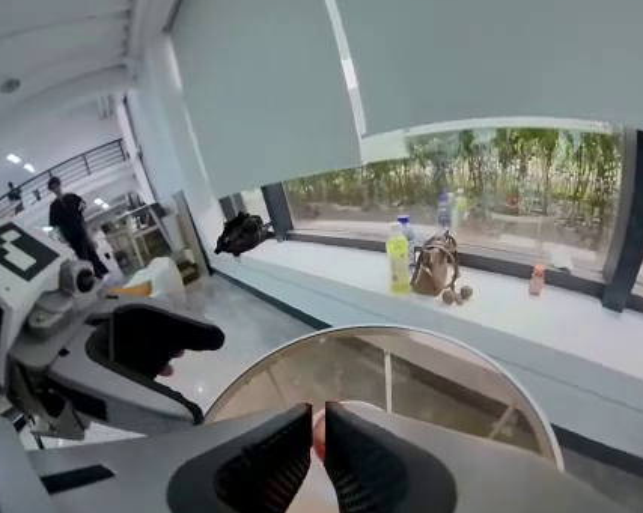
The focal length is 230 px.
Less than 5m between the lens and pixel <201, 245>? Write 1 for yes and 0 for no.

1

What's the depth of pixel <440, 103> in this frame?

roughly 0.65m

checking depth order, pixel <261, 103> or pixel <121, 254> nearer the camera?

pixel <261, 103>

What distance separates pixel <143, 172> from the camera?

roughly 5.90m

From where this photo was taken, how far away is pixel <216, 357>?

roughly 1.32m

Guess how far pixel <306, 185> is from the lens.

roughly 1.60m

